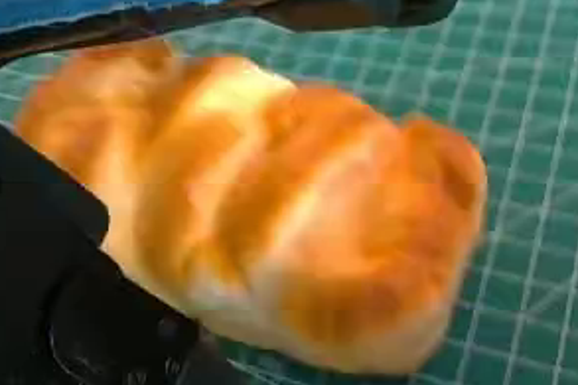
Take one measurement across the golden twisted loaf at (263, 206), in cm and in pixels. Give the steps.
Real span ≈ 10.3 cm
Edges: (18, 125), (462, 272)
Apparent span = √((462 − 18)² + (272 − 125)²) = 468 px
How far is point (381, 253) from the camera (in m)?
0.143
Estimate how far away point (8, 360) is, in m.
0.084
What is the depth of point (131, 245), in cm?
16.1
